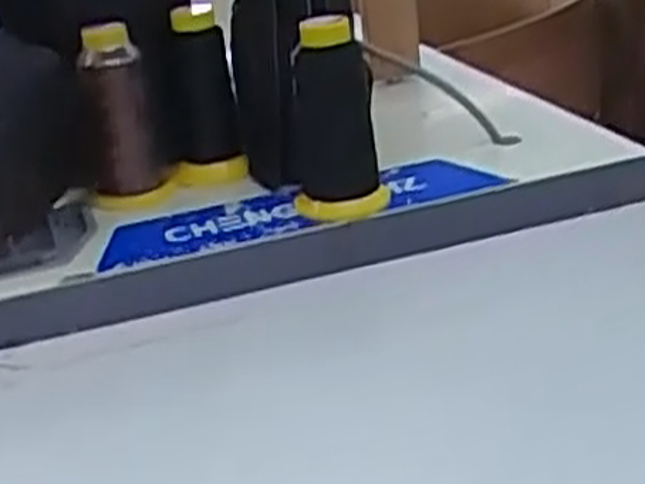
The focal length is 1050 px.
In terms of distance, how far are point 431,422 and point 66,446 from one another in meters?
0.21

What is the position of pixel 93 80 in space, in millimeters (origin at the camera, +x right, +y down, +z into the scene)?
(-146, -103, 675)

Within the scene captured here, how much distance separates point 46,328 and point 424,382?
21.6cm

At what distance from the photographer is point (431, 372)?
59.7cm

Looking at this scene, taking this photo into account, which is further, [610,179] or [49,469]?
[610,179]

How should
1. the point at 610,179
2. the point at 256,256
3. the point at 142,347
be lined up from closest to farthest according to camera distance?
1. the point at 142,347
2. the point at 256,256
3. the point at 610,179

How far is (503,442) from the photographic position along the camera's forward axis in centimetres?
62.8

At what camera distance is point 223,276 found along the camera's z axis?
0.62 metres

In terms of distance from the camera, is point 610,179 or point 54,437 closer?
point 54,437

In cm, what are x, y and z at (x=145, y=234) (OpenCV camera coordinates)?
(-11.2, -0.4, 66.7)

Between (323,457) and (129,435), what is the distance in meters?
0.11

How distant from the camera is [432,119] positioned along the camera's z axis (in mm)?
831

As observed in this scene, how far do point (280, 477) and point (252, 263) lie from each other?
127 mm

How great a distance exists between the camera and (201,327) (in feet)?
1.94

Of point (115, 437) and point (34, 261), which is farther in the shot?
point (34, 261)

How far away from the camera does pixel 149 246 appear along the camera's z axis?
0.65m

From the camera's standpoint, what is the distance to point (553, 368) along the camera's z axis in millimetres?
612

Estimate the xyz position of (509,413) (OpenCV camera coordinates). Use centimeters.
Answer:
(11.0, 10.2, 61.9)

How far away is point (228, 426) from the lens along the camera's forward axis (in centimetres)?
57.9

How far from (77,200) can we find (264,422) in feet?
0.75

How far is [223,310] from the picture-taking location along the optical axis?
59.7cm

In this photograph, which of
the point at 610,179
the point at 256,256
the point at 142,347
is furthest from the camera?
the point at 610,179

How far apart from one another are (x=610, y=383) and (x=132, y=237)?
12.05 inches
